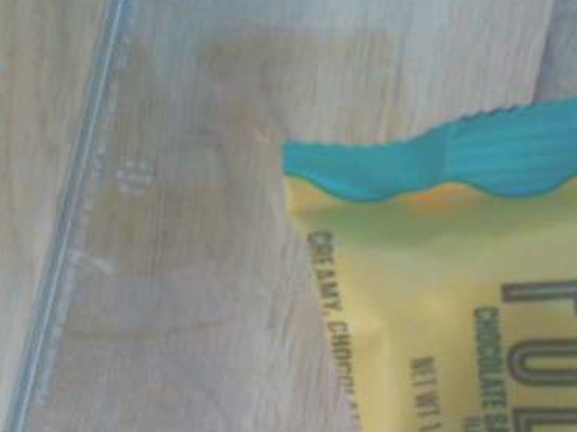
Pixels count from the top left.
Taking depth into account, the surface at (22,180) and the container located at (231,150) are 5 centimeters apart.
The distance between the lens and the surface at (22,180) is 21 centimeters.
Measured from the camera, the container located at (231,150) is 22 centimeters away.
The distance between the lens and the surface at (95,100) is 21 centimeters.
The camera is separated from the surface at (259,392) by 23 centimeters.
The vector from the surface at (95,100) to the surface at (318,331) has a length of 8 centimeters.
